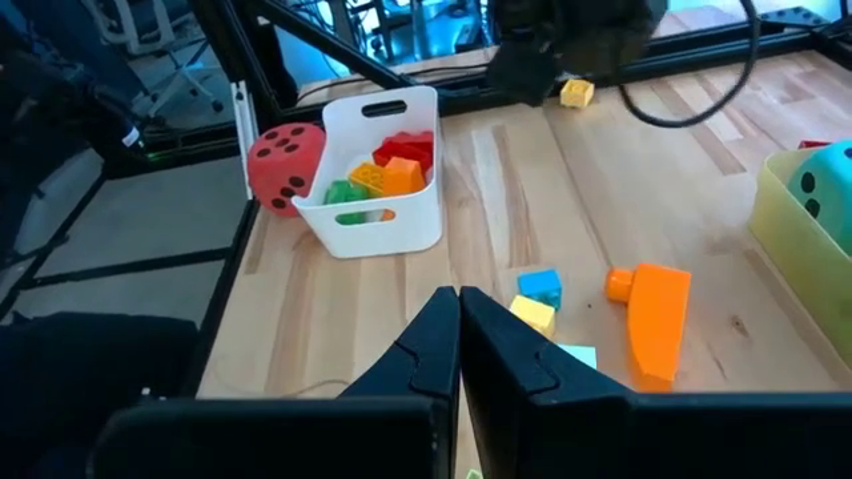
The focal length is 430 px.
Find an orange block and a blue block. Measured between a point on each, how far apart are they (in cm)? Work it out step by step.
Orange block: at (652, 288), depth: about 32.5 cm
Blue block: at (539, 285), depth: about 34.7 cm
Gap across the image: about 8.0 cm
Depth gap = 34.7 - 32.5 = 2.2 cm
Straight-line distance = sqrt(gap across the image^2 + depth gap^2) = sqrt(8.0^2 + 2.2^2) = 8.3 cm
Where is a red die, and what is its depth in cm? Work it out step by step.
Pixel: (285, 153)
Edge pixels: (267, 206), (295, 124)
Size in pixels = sqrt((295 - 267)^2 + (206 - 124)^2) = 87 px
True size: about 9.9 cm
Depth = focal length * true size / size in pixels = 430 * 9.9 / 87 = 48.9 cm
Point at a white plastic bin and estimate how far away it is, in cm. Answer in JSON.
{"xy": [356, 133], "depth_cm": 54.4}
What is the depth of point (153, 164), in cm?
65.2
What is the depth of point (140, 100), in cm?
289.4
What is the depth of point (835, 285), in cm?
29.1
